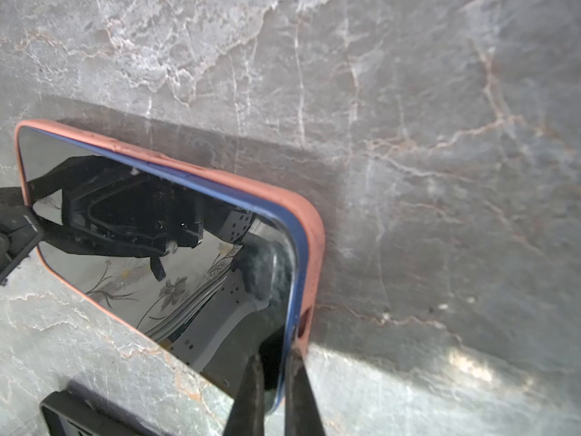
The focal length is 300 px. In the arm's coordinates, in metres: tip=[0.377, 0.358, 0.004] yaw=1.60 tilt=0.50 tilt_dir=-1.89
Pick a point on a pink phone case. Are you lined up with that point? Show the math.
Pink phone case: pixel (314, 232)
Going straight down, the gripper lands at: (292, 336)
Gap right in the picture ≈ 0.008 m
Gap up in the picture ≈ 0.041 m
Picture right, in the arm's axes = (cos(yaw), sin(yaw)) = (cos(1.60), sin(1.60)) = (-0.029, 1.000)
Picture up, in the arm's axes = (-sin(yaw), cos(yaw)) = (-1.000, -0.029)
Move = gap right × picture right + gap up × picture up = 0.008 × (-0.029, 1.000) + 0.041 × (-1.000, -0.029) = (-0.041, 0.007) m
Goal = tip + move = (0.377, 0.358) + (-0.041, 0.007) = (0.336, 0.365) m
Distance to move = √((-0.041)² + 0.007²) = 0.042 m
Lined up (within 0.02 m)? 0.042 ≥ 0.02, so no
